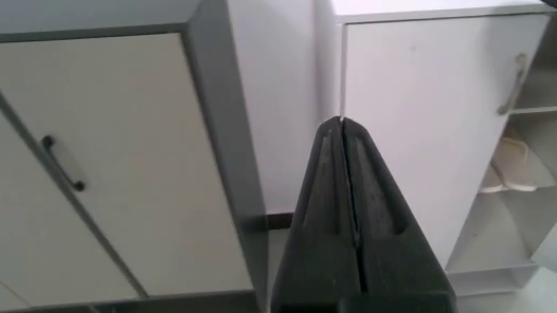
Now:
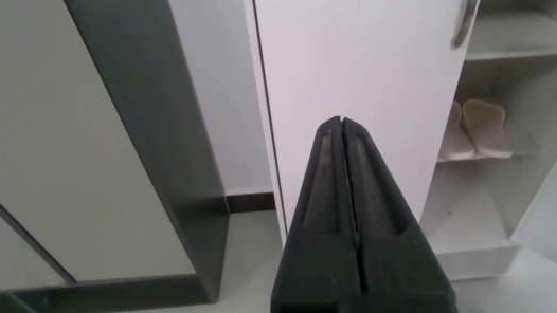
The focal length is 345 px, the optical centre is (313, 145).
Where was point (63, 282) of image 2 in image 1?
[137, 297]
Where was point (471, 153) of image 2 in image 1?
[500, 187]
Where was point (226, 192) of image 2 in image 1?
[267, 212]
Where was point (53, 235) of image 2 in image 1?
[137, 257]
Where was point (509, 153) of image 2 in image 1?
[533, 187]
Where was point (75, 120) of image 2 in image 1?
[178, 168]
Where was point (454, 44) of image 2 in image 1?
[499, 113]
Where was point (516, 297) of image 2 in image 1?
[534, 310]
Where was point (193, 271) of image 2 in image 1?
[250, 286]
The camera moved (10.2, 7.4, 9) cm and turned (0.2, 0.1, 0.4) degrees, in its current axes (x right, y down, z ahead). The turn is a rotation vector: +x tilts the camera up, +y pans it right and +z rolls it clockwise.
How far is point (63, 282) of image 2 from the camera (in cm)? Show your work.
In image 1: (137, 297)
Lens distortion: small
With the camera's turn undone = (137, 297) rotated by (-0.2, -0.1, -0.4) degrees = (137, 300)
Parallax in x = 137 − 63 = 74 px
Pixels from centre = 137 − 313 = -176 px
Depth = (focal length × move right − pixels from centre × move ahead) ÷ parallax = (345 × 10.2 − (-176) × 9) ÷ 74 = (3519 − (-1584)) ÷ 74 = 5103 ÷ 74 = 69.0 cm
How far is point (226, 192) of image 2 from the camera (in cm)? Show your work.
In image 1: (267, 212)
Lens distortion: small
With the camera's turn undone = (267, 212) rotated by (-0.2, -0.1, -0.4) degrees = (267, 214)
Parallax in x = 267 − 226 = 41 px
Pixels from centre = 267 − 313 = -46 px
Depth = (focal length × move right − pixels from centre × move ahead) ÷ parallax = (345 × 10.2 − (-46) × 9) ÷ 41 = (3519 − (-414)) ÷ 41 = 3933 ÷ 41 = 95.9 cm
